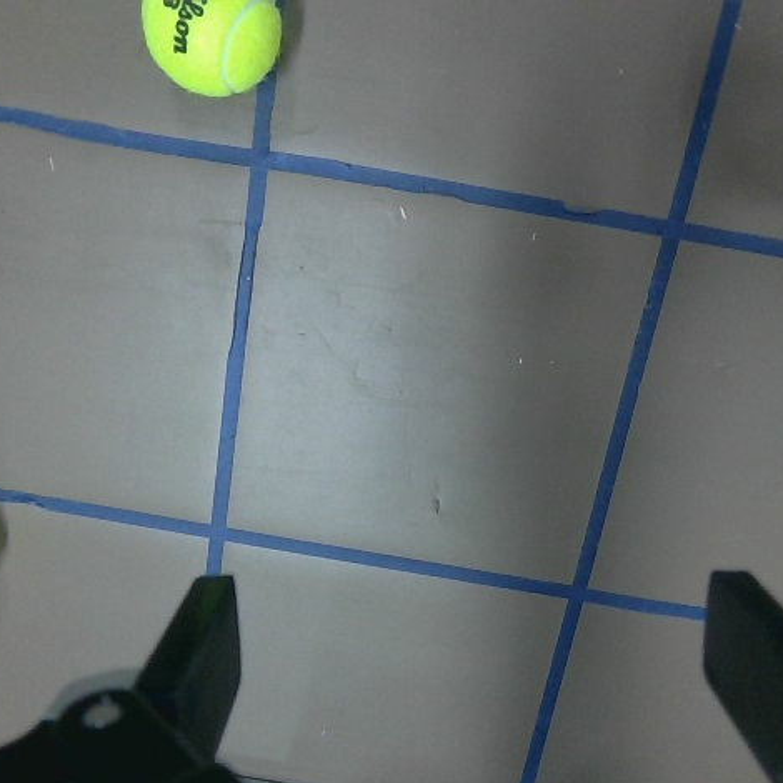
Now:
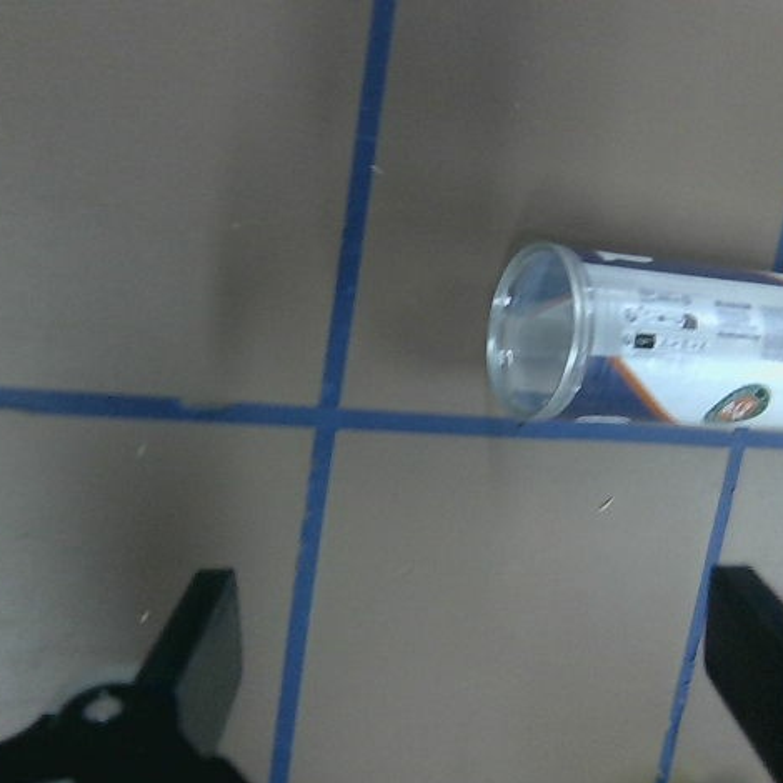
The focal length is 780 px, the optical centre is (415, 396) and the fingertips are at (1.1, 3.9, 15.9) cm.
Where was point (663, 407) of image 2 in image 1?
out of view
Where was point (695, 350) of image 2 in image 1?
out of view
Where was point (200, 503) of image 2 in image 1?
[569, 282]
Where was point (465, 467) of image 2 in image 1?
out of view
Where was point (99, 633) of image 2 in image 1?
[489, 367]
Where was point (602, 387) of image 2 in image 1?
out of view
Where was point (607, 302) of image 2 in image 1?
out of view
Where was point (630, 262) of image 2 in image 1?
out of view
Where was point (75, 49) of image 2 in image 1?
out of view
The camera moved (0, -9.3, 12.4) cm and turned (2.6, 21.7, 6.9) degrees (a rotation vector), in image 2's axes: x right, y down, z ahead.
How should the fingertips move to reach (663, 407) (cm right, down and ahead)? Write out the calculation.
In image 1: out of view, so can't triangulate
Depth by eye ≈ 33.4 cm
Right of the camera = (x − centre x) × depth ÷ focal length = (663 − 415) × 33.4 ÷ 780 = 10.6 cm
Down from the camera = (y − centre y) × depth ÷ focal length = (407 − 396) × 33.4 ÷ 780 = 0.5 cm
Offset = (right, down, depth) − fingertips = (10.6, 0.5, 33.4) − (1.1, 3.9, 15.9) = (9.5, -3.4, 17.5) cm
Would the fingertips close on that exact spot? no
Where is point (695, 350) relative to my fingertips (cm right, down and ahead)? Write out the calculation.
In image 1: out of view, so can't triangulate
Depth by eye ≈ 32.6 cm
Right of the camera = (x − centre x) × depth ÷ focal length = (695 − 415) × 32.6 ÷ 780 = 11.7 cm
Down from the camera = (y − centre y) × depth ÷ focal length = (350 − 396) × 32.6 ÷ 780 = -1.9 cm
Offset = (right, down, depth) − fingertips = (11.7, -1.9, 32.6) − (1.1, 3.9, 15.9) = (10.6, -5.8, 16.7) cm
Would the fingertips close on that exact spot? no
